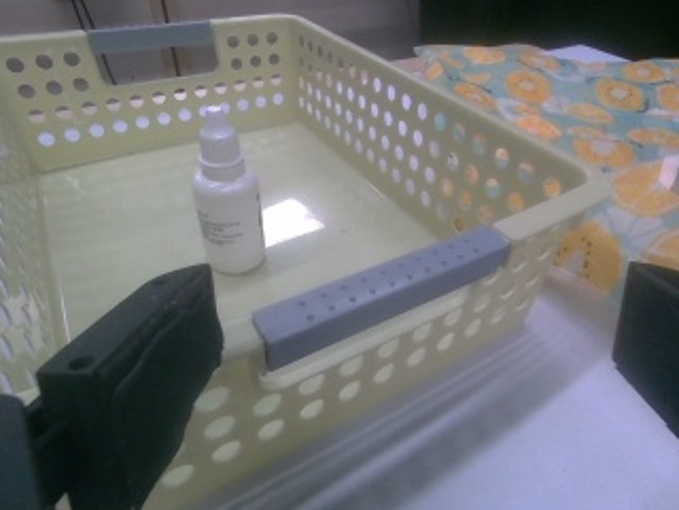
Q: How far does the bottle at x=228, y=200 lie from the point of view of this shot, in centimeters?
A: 21.8
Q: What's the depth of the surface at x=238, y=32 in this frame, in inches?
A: 13.5
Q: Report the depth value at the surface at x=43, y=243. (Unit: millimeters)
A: 261
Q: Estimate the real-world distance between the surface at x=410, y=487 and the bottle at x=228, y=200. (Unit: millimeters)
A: 144
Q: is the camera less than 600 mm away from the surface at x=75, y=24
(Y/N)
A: N.
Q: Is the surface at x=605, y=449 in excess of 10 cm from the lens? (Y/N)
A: Y.
